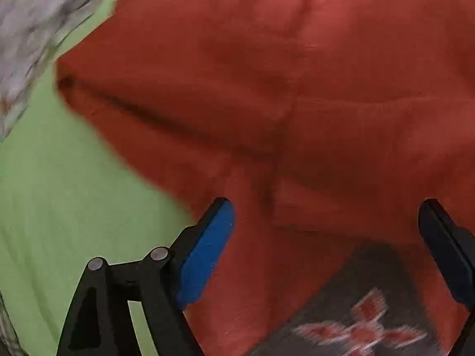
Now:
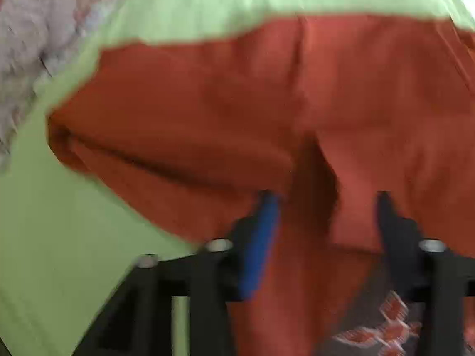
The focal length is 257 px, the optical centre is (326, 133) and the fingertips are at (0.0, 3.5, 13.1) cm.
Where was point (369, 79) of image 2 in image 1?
[390, 35]
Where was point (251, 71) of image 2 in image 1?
[256, 15]
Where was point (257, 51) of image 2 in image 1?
out of view
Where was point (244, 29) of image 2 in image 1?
out of view
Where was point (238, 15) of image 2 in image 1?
out of view
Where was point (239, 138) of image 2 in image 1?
[228, 87]
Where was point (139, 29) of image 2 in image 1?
out of view
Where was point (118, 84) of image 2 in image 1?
[123, 30]
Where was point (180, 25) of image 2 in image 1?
out of view
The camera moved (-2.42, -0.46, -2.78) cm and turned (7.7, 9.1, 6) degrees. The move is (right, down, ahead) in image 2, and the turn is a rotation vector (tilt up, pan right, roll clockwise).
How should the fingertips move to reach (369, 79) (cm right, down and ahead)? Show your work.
Match in image 1: (390, 35)
Lens distortion: too large to triangulate
Depth ≈ 20.4 cm
Right of the camera = (x − centre x) × depth / focal length = (369 − 326) × 20.4 / 257 = 3.4 cm
Down from the camera = (y − centre y) × depth / focal length = (79 − 133) × 20.4 / 257 = -4.3 cm
From the fingertips = (right, down, depth) − fingertips = (3.4, -4.3, 20.4) − (0.0, 3.5, 13.1) = (3.4, -7.8, 7.3) cm
Between the fingers? no
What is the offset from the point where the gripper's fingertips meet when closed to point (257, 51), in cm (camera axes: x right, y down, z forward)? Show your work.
Match in image 1: out of view, so can't triangulate
Depth ≈ 19.3 cm
Right of the camera ≈ -5.5 cm
Down from the camera ≈ -6.5 cm
From the fingertips = (right, down, depth) − fingertips = (-5.5, -6.5, 19.3) − (0.0, 3.5, 13.1) = (-5.5, -10.0, 6.2) cm
Between the fingers? no
